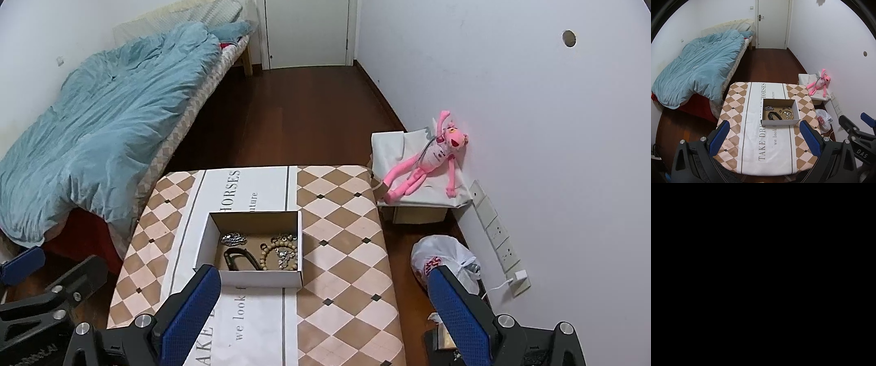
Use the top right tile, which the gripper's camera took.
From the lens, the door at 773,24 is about sixty-six inches away.
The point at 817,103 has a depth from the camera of thirty-six inches.
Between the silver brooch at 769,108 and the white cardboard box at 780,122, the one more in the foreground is the white cardboard box.
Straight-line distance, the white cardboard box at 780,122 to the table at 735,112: ten inches.
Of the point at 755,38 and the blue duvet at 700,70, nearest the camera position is the blue duvet at 700,70.
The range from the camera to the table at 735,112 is eighteen inches.
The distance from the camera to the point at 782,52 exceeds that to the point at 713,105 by sixty-two inches.
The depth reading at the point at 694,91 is seventeen inches.
